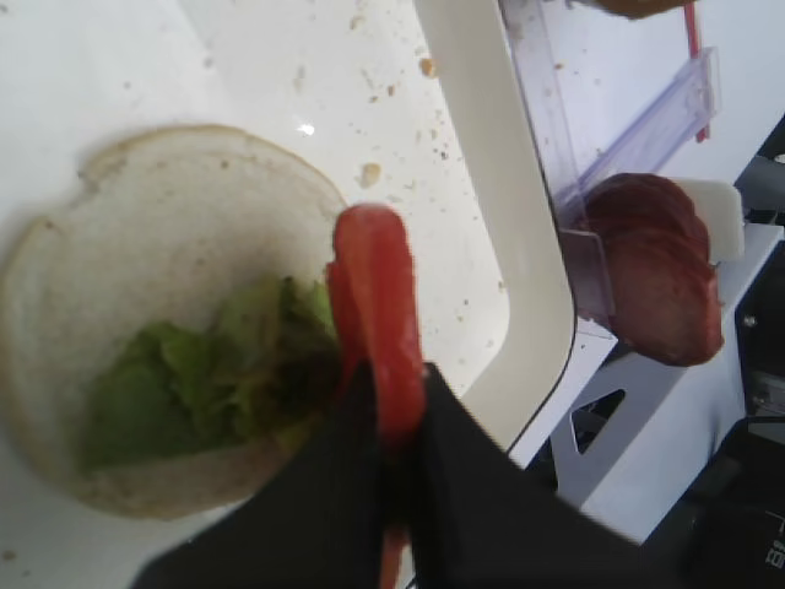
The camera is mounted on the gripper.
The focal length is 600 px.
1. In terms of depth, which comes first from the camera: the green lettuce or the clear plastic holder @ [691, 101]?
green lettuce
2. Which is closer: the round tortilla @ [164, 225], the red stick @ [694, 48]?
round tortilla
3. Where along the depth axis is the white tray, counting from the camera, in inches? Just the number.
7
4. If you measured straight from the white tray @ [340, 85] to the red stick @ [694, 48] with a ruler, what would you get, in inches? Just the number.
9
